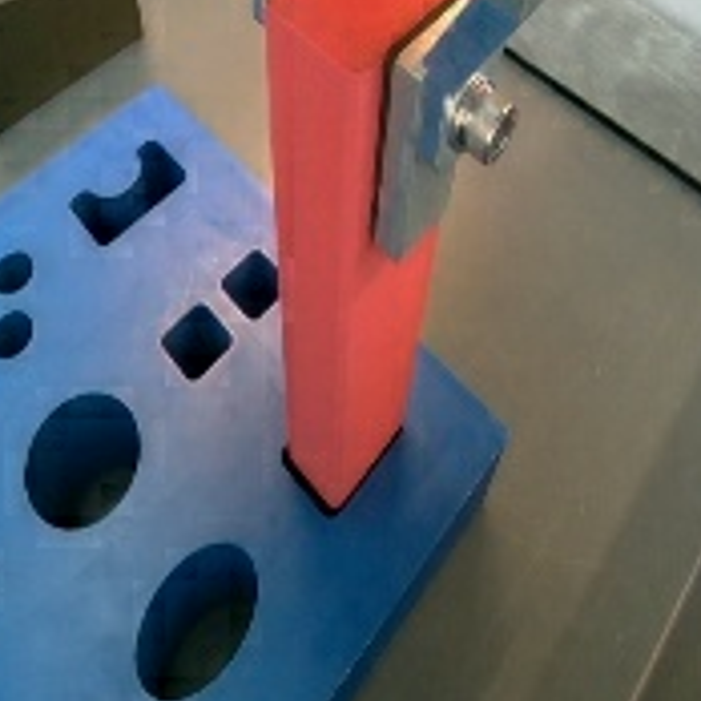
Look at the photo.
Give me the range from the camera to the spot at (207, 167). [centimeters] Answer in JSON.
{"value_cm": 30.4}
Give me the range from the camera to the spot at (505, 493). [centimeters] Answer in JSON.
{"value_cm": 29.5}
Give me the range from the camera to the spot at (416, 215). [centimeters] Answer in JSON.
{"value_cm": 13.4}
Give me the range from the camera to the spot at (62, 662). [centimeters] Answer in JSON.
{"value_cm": 20.5}
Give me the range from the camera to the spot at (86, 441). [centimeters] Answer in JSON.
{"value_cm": 26.2}
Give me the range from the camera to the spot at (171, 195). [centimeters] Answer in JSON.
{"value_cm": 29.5}
